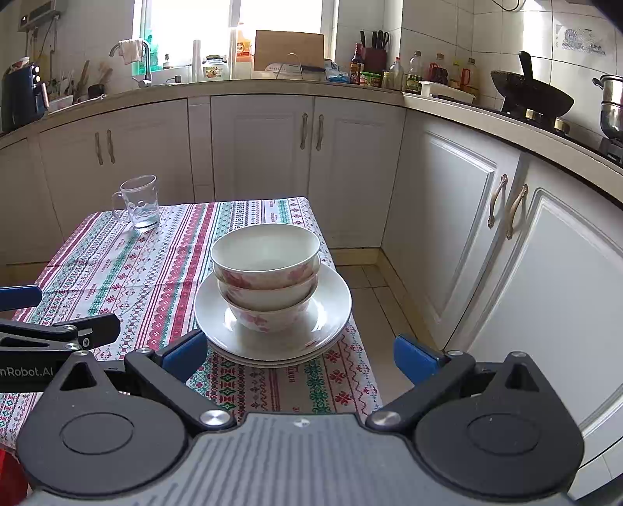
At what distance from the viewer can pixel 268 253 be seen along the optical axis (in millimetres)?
321

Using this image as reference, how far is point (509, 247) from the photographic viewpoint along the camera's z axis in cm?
57.7

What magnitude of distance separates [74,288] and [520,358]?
1.801ft

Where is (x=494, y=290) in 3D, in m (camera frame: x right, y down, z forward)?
(0.497, 0.057, 0.634)

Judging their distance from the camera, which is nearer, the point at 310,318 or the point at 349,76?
the point at 310,318

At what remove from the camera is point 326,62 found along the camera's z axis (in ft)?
3.942

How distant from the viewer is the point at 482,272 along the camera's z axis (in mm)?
672

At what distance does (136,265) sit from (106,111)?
81.6cm

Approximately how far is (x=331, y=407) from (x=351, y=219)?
1071 millimetres

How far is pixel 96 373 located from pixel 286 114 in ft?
3.537

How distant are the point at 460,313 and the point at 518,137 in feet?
1.729

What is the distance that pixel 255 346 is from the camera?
0.290m

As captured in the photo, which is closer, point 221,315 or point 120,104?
point 221,315

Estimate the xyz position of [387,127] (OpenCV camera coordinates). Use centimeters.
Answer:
(33.3, -55.8, 102.2)

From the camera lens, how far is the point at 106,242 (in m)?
0.495

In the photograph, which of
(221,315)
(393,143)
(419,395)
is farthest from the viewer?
(393,143)

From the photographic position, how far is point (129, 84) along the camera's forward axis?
1.104 m

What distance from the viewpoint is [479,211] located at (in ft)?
2.167

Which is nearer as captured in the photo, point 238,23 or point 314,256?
point 314,256

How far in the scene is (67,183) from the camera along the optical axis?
0.923 m

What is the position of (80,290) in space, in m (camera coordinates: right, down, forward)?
(-0.369, 0.036, 0.376)

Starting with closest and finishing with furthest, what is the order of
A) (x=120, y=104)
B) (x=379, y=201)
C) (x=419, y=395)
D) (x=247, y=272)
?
(x=419, y=395), (x=247, y=272), (x=120, y=104), (x=379, y=201)

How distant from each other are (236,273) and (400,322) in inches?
39.69
